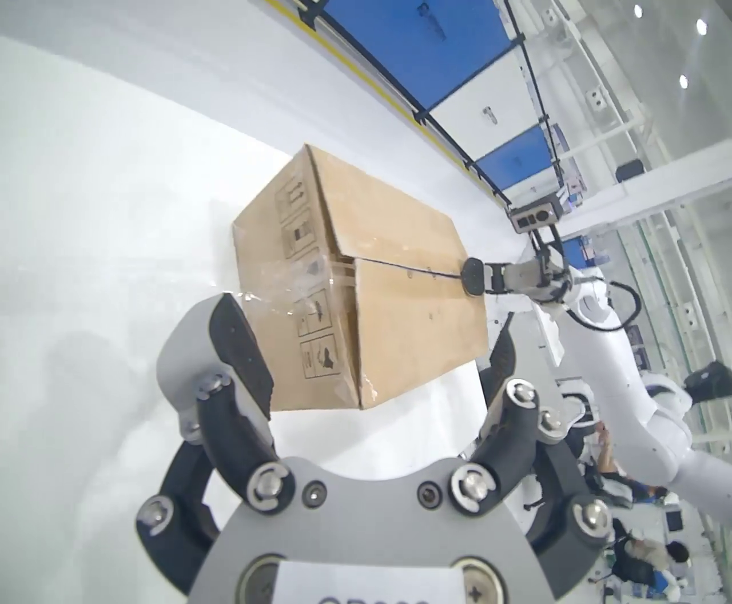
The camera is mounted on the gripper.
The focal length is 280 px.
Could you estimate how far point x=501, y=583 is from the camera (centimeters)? 4.7 cm.
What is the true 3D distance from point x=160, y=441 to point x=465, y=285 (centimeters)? 40.2 cm.
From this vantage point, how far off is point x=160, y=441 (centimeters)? 23.9 cm.
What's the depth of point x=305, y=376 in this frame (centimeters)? 24.8 cm.
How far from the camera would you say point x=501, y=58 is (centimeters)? 236.3 cm.
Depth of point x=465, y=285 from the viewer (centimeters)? 40.5 cm.
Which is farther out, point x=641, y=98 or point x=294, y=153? Point x=641, y=98.
